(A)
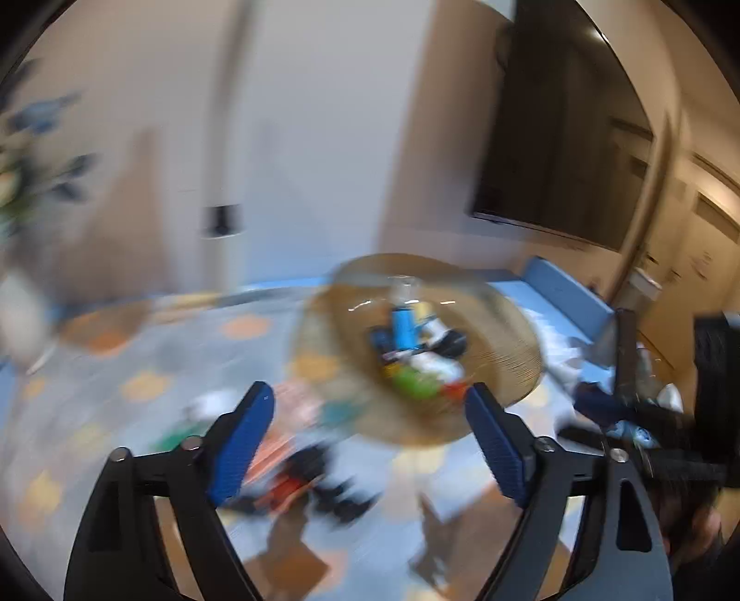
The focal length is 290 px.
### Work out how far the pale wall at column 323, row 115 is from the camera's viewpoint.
roughly 30.8 cm

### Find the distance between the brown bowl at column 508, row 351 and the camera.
roughly 33.7 cm

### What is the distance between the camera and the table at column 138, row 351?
roughly 24.1 cm

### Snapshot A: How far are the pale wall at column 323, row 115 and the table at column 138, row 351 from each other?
roughly 36.6 cm

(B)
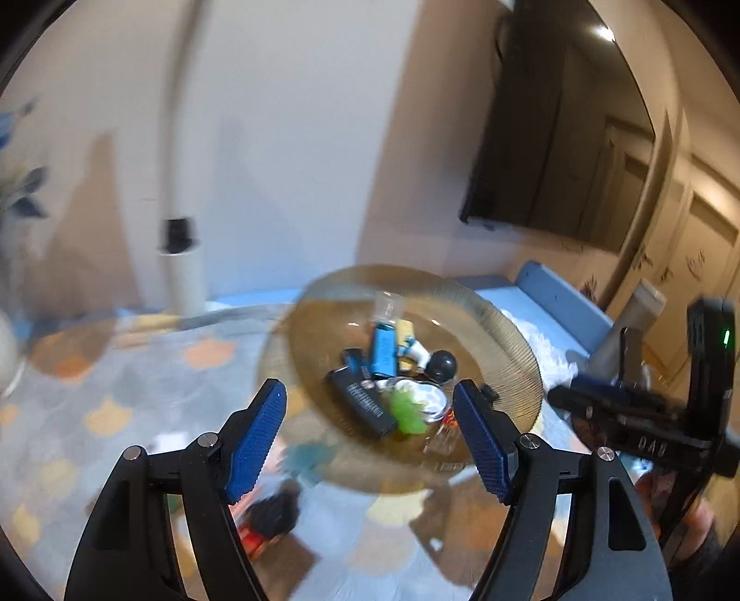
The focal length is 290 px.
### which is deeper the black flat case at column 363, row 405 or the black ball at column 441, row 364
the black ball

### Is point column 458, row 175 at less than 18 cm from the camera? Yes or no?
no

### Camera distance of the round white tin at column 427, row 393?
roughly 28.1 cm

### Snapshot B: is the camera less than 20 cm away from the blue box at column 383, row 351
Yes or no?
no

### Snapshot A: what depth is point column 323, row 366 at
roughly 30.3 cm

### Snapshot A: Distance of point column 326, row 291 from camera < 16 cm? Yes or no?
no

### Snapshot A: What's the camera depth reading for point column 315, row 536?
roughly 16.2 cm

